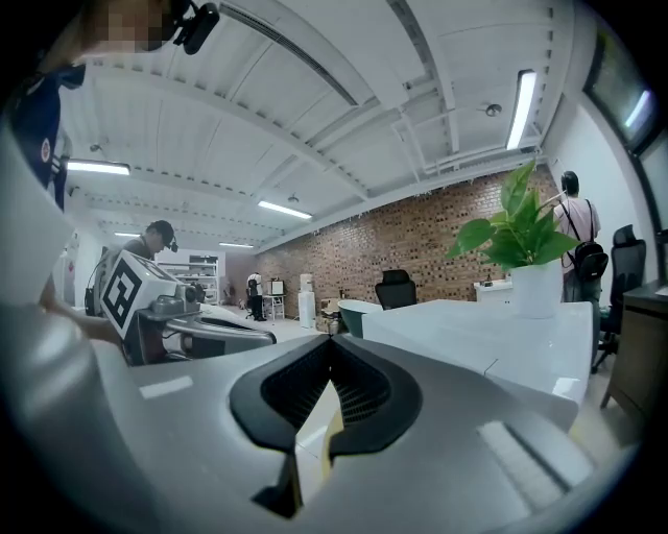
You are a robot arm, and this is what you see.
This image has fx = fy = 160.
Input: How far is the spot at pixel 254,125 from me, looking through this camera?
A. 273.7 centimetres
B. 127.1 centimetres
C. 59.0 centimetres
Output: B
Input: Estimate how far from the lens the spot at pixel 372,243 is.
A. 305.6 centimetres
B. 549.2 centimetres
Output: A
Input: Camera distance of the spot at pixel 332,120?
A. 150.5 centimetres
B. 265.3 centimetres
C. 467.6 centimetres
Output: A
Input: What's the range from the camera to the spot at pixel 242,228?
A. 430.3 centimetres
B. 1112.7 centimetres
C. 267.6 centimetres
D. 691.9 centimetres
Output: A
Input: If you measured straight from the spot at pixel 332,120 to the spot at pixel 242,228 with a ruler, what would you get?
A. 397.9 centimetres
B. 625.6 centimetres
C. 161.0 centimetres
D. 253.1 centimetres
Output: A
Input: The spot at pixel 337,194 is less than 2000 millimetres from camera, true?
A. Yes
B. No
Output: B
